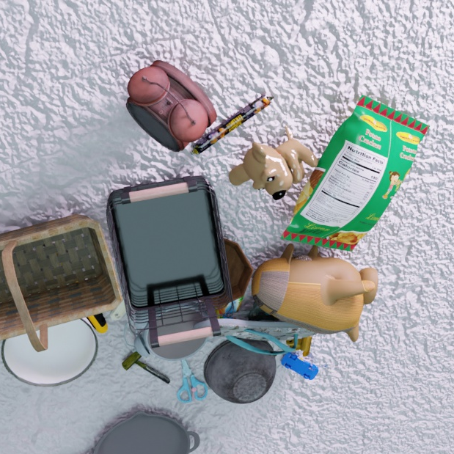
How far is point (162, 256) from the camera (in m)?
0.97
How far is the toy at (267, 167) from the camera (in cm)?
105.3
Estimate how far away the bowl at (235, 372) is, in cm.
128.0
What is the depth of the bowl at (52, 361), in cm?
111.9
